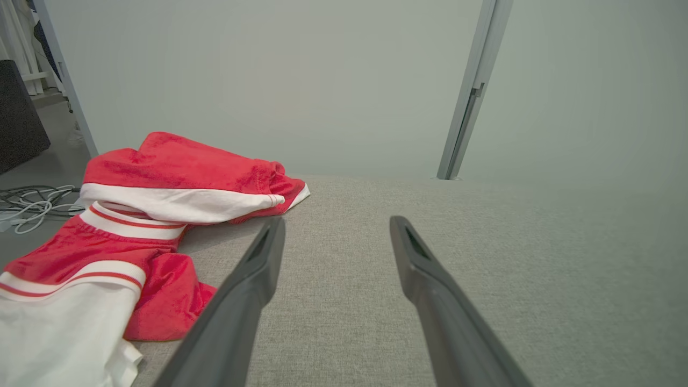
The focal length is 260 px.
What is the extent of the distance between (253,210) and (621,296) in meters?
0.40

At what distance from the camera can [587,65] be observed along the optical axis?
629mm

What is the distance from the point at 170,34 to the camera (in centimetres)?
57.8

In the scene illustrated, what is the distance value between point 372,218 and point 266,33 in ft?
1.72

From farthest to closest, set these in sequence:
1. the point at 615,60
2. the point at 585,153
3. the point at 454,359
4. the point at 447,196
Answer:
the point at 585,153
the point at 615,60
the point at 447,196
the point at 454,359

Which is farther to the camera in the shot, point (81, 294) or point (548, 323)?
point (548, 323)

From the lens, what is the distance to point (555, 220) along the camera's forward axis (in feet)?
1.22

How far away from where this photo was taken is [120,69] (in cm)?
61.0

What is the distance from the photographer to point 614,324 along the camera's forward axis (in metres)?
0.23

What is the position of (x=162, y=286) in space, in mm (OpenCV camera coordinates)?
(-144, 65, 204)

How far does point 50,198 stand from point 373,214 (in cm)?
146.6

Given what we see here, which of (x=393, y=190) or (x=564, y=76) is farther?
(x=564, y=76)

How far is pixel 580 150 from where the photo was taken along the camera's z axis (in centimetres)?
74.7

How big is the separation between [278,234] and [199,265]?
199 mm

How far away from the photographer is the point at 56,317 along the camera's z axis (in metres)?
0.17

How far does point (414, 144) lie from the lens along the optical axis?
73.0cm

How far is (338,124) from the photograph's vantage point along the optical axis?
2.284ft

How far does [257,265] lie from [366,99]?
0.66 m

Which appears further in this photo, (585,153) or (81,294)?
(585,153)

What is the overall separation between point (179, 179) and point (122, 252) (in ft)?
0.27

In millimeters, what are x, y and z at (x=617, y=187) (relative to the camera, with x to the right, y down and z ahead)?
(873, -58, 794)

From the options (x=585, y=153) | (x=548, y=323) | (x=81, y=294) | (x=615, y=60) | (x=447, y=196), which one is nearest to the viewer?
(x=81, y=294)

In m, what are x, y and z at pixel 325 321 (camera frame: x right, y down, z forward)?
(-0.015, 0.094, 0.211)
